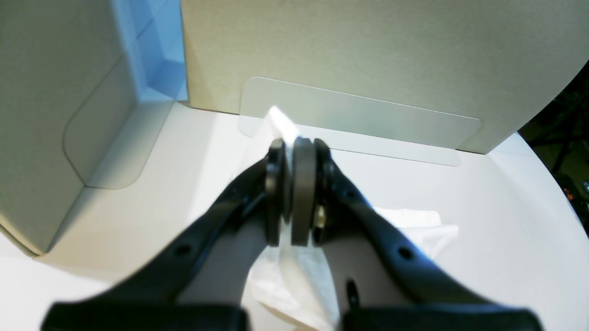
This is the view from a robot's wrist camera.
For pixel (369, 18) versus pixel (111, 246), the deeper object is pixel (369, 18).
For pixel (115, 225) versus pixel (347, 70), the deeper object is pixel (347, 70).
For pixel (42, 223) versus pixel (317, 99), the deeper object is pixel (317, 99).
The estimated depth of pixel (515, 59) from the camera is 44.1 centimeters.
